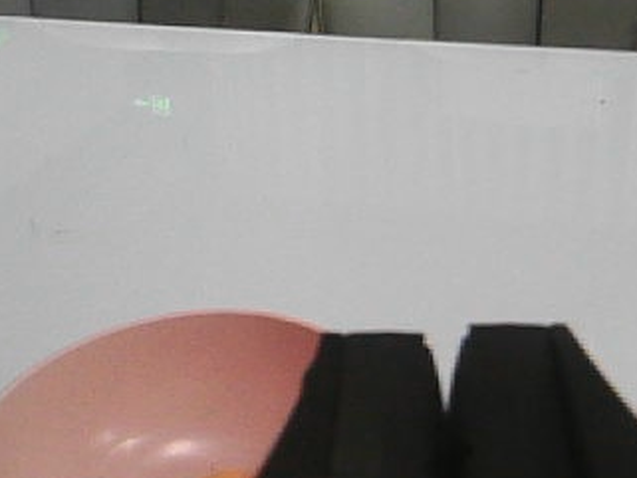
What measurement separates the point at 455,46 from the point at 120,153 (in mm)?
338

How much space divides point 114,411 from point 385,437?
1.008 ft

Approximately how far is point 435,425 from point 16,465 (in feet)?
0.940

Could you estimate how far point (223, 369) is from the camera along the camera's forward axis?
39.3cm

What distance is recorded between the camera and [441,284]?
509mm

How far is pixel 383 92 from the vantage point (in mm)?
763

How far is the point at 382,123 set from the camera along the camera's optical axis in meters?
0.705

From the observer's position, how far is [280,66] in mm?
824

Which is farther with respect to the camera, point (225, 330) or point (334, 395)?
point (225, 330)

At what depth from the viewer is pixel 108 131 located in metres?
0.706

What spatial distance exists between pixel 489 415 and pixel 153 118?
0.651 m

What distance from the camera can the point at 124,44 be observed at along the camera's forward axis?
35.07 inches

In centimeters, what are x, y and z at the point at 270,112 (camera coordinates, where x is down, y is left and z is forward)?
(-9.5, 3.6, 73.1)

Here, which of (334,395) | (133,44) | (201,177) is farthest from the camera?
(133,44)

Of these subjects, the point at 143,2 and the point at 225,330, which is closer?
the point at 225,330

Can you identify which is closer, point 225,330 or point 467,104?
point 225,330

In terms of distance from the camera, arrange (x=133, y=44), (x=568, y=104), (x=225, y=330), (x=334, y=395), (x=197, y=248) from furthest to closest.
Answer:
(x=133, y=44)
(x=568, y=104)
(x=197, y=248)
(x=225, y=330)
(x=334, y=395)

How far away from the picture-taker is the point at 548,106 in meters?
0.726

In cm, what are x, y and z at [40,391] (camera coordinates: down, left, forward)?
(5.3, 9.7, 36.9)

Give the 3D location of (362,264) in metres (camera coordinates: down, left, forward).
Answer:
(0.014, -0.023, 0.528)

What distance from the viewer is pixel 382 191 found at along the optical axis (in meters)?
0.607

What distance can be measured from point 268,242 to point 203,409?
17.4cm

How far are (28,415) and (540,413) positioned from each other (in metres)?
0.297
